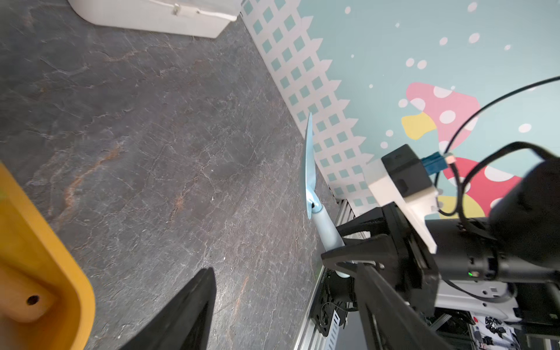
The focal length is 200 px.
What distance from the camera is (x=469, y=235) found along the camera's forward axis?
188mm

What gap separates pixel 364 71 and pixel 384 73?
0.175 ft

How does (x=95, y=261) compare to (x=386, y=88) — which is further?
(x=386, y=88)

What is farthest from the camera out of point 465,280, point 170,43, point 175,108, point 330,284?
point 330,284

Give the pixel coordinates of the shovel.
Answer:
(309, 164)

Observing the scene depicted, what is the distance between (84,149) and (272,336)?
1.280 feet

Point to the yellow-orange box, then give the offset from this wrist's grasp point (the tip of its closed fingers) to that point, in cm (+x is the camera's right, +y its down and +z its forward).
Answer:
(60, 258), offset (-17.0, 1.3, 5.4)

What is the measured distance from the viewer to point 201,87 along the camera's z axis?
1.270 feet

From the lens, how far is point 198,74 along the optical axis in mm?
390

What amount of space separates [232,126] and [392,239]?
349 mm

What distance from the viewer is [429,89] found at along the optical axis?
0.499 m

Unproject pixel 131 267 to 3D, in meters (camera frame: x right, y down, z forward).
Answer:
(-0.181, 0.110, 0.234)

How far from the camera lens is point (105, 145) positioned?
248mm

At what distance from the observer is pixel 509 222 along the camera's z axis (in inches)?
6.32

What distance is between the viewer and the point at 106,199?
0.235 metres

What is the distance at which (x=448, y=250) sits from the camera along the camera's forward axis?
18.7 cm

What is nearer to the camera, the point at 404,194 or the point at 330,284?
the point at 404,194

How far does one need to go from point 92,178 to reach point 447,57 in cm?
70.2

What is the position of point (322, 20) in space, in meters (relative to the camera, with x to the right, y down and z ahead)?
(0.111, -0.391, 0.546)
